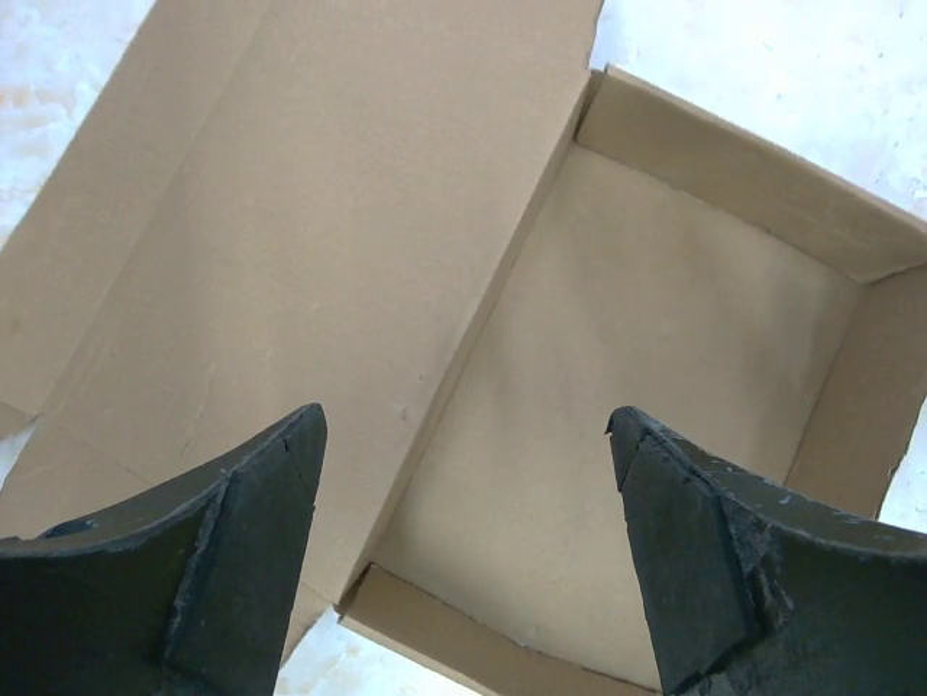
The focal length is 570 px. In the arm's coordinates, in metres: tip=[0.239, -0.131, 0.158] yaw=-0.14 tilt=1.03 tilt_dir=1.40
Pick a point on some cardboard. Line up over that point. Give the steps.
Cardboard: at (387, 210)
Spot straight below the gripper: (466, 430)
Offset right in the image ≈ -0.036 m
Offset up in the image ≈ 0.095 m
Image right, in the arm's axes = (cos(yaw), sin(yaw)) = (cos(-0.14), sin(-0.14)) = (0.990, -0.140)
Image up, in the arm's axes = (-sin(yaw), cos(yaw)) = (0.140, 0.990)
Move = offset right × image right + offset up × image up = -0.036 × (0.990, -0.140) + 0.095 × (0.140, 0.990) = (-0.022, 0.099) m
Goal = tip + move = (0.239, -0.131) + (-0.022, 0.099) = (0.217, -0.032) m
Distance to move = √((-0.022)² + 0.099²) = 0.101 m
Lined up to begin with (within 0.02 m)? 0.101 ≥ 0.02, so no
